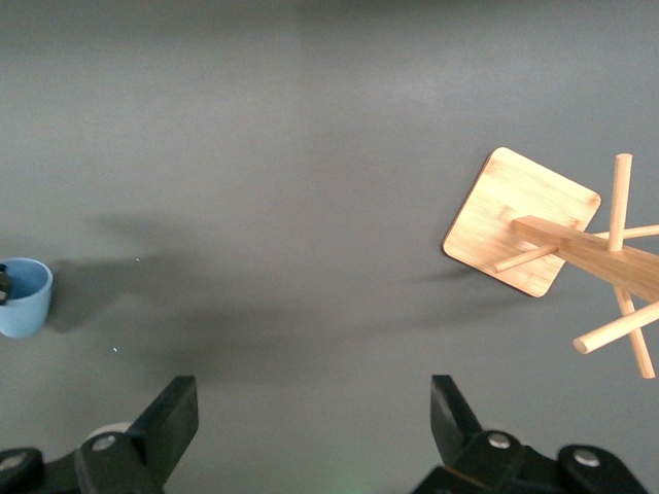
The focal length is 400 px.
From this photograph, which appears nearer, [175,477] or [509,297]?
[509,297]

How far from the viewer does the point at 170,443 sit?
5.07 inches

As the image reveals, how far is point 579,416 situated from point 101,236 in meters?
0.774

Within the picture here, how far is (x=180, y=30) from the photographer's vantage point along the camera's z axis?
0.537 metres

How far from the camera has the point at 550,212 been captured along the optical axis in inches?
21.10

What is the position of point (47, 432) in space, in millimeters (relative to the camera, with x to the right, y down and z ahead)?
(-484, 314, 671)

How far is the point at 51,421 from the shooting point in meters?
0.667

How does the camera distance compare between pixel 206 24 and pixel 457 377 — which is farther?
pixel 457 377

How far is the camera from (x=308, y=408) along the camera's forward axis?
2.059 feet

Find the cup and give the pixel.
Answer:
(23, 298)

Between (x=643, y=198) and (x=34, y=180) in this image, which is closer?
(x=643, y=198)

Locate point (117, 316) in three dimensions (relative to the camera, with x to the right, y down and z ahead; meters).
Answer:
(-0.337, 0.107, 0.623)

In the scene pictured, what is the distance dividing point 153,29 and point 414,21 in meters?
0.351

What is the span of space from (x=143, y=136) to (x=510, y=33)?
0.516 meters

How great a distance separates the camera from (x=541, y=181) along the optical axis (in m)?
0.529

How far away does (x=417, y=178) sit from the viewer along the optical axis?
55.0 cm

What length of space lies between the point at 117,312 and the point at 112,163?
0.230 metres

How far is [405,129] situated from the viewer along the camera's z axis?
0.539m
